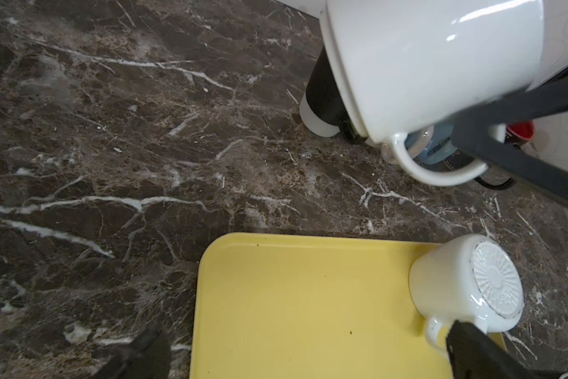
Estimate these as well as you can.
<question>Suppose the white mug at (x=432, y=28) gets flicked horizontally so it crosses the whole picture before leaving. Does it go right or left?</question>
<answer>left</answer>
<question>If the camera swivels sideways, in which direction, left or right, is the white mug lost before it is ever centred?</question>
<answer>left</answer>
